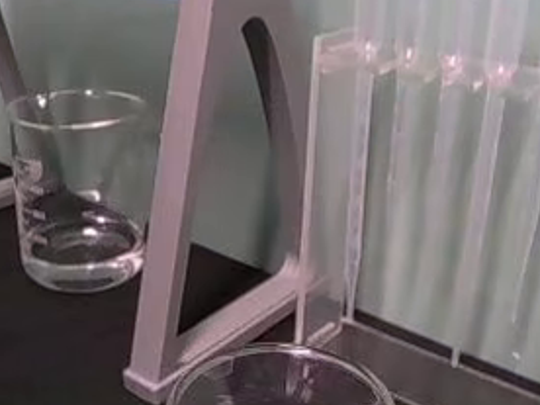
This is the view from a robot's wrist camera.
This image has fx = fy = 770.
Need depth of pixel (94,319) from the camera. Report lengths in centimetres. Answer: 47.4 centimeters
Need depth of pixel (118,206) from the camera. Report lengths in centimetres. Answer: 49.5 centimeters
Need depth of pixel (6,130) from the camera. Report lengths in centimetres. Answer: 70.0 centimeters
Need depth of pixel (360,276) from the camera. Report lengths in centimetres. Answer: 49.0 centimeters
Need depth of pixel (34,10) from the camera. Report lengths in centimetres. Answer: 62.6 centimeters
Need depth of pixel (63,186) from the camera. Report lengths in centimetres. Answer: 47.5 centimeters
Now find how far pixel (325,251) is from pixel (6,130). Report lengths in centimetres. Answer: 39.7 centimeters
